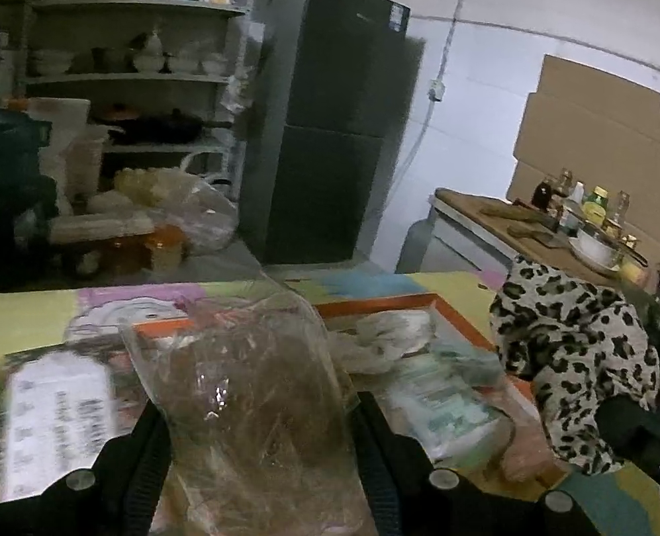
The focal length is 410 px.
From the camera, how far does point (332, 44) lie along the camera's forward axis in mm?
1659

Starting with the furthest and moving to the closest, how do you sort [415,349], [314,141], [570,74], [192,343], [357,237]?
[357,237], [314,141], [570,74], [415,349], [192,343]

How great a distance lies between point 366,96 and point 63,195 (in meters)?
1.467

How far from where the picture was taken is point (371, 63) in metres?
1.801

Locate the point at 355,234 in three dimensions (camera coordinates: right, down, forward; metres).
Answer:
(0.153, -0.195, 2.378)

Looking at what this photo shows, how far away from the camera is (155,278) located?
2.936 ft

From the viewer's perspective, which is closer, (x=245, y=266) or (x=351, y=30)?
(x=245, y=266)

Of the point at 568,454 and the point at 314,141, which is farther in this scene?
the point at 314,141

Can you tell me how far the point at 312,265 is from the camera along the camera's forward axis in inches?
90.41

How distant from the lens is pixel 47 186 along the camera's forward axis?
0.927m

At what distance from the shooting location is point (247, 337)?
0.099 meters

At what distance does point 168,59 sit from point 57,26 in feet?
2.009

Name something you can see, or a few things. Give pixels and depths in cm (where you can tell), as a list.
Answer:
- cloth (572, 357): 13.3 cm
- white shelf rack (142, 39): 159.4 cm
- dark fridge (333, 118): 188.6 cm
- clear plastic bag (255, 396)

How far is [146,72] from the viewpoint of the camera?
1512 millimetres

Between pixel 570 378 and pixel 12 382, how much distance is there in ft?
0.852

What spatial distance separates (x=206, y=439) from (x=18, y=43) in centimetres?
188.4

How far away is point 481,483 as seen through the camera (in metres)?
0.247

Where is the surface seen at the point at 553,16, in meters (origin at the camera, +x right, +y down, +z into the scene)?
(0.984, -1.051, 1.275)
